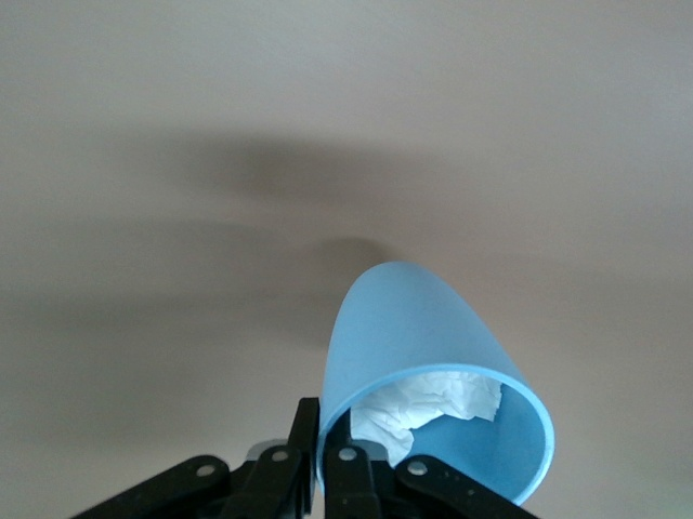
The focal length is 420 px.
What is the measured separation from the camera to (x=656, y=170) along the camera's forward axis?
0.971 feet

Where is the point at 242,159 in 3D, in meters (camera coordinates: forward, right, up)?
(0.257, -0.066, 0.064)

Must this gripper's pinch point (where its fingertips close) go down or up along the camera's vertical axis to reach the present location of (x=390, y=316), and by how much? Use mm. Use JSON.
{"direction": "up", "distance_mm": 43}

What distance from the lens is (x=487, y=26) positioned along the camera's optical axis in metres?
0.24

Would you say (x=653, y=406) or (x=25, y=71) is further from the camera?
(x=653, y=406)

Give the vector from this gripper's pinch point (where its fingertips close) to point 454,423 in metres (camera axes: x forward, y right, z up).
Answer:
(0.022, 0.057, -0.009)

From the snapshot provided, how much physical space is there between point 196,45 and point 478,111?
0.559 feet

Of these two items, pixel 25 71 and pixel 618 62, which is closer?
pixel 25 71

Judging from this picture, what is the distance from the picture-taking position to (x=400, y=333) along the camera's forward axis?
0.14m

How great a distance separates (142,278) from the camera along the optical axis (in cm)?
28.0

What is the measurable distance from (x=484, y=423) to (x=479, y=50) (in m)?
0.21

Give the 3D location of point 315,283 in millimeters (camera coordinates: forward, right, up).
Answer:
(298, -24, -14)

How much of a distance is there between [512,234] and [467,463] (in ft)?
0.59

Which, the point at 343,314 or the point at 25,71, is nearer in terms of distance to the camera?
the point at 343,314

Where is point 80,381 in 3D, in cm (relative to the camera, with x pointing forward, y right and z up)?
(30.6, -19.8, -8.6)

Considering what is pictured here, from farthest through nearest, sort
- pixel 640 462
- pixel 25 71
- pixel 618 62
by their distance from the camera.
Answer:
pixel 640 462 > pixel 618 62 > pixel 25 71

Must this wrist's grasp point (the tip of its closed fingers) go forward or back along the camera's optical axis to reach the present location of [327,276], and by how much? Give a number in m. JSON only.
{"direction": "forward", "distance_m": 0.133}

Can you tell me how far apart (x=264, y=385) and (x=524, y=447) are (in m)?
0.22

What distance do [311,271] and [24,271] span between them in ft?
0.61

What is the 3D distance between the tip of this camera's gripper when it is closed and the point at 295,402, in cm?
18.6

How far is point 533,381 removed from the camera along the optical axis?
0.36m

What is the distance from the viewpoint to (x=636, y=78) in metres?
0.27

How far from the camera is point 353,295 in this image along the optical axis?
0.20 metres

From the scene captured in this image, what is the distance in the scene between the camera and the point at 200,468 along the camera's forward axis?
0.11m

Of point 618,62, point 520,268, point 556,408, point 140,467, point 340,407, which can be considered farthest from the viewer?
point 556,408

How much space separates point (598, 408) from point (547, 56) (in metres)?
0.32

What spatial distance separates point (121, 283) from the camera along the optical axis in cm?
28.0
